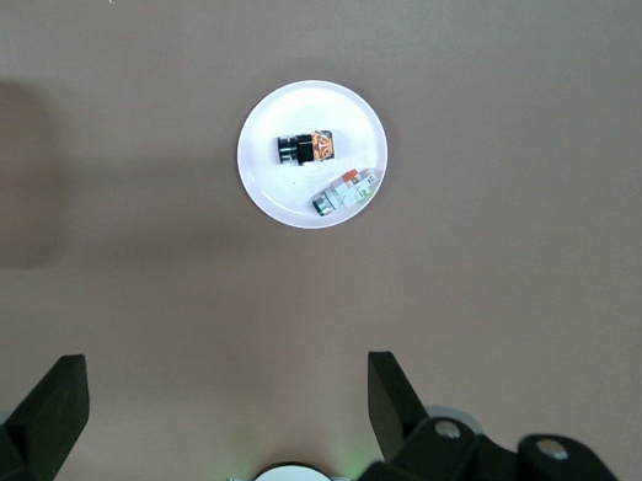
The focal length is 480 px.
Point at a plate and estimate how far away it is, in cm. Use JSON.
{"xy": [306, 106], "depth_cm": 58.7}
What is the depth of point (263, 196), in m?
0.610
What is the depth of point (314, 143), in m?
0.578
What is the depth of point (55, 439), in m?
0.127
